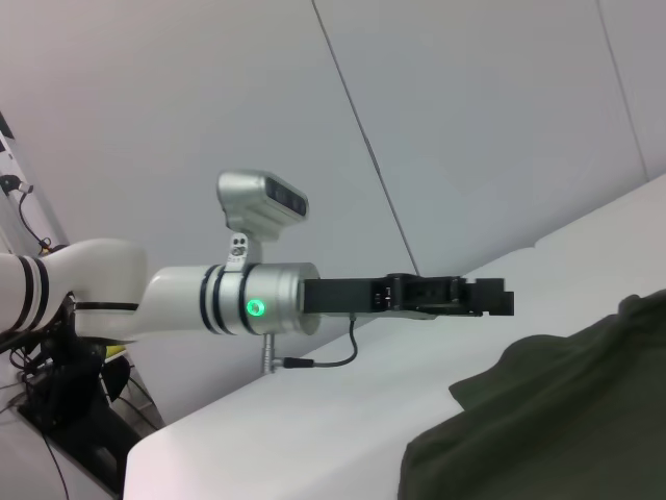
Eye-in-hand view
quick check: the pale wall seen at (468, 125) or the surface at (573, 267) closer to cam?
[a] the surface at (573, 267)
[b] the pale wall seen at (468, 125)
a
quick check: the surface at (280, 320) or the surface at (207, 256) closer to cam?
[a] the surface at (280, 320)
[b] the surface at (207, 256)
a
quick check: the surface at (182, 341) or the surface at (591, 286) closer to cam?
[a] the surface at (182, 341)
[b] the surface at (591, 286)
b
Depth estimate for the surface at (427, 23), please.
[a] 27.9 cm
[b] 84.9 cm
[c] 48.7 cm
b
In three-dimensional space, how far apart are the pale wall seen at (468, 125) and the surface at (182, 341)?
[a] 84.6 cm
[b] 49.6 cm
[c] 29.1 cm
b
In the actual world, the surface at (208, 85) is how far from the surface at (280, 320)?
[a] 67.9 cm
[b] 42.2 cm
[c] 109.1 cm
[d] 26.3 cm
b
